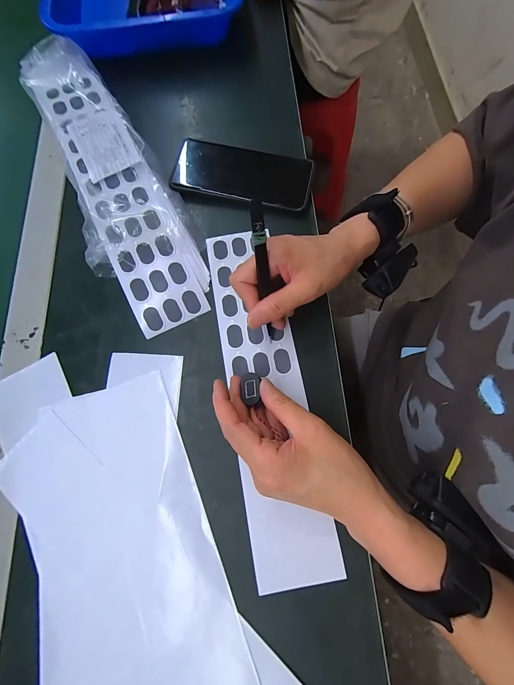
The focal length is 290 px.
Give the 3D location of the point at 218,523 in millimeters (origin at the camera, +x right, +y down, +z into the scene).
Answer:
(-34, 158, 249)

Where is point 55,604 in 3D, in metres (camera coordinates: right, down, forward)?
(-0.162, 0.211, 0.229)

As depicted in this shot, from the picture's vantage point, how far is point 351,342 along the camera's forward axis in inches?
17.95

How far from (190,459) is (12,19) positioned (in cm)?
85.9

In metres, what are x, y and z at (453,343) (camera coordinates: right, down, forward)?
(0.167, 0.001, 0.244)

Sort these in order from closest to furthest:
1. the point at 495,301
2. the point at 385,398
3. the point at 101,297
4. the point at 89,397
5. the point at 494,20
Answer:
the point at 495,301, the point at 89,397, the point at 101,297, the point at 385,398, the point at 494,20

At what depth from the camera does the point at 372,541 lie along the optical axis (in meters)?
0.208

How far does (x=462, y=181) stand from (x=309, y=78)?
60.7 centimetres

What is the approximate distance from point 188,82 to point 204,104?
4.8 centimetres

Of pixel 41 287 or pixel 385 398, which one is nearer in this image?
pixel 41 287

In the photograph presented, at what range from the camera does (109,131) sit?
328 mm

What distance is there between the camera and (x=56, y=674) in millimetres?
216

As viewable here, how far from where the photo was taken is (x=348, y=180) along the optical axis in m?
1.136

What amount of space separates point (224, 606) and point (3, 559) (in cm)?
19.3

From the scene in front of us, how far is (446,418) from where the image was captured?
24.9cm

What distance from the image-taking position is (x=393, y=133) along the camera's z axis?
49.02 inches

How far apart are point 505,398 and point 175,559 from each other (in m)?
0.284

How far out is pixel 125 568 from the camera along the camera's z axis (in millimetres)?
238

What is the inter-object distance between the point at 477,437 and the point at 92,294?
37.8cm

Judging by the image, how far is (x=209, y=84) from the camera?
15.33 inches

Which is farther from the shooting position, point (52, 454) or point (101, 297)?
point (101, 297)

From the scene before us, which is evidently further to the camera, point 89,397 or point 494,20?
point 494,20

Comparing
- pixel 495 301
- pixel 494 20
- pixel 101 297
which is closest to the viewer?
pixel 495 301
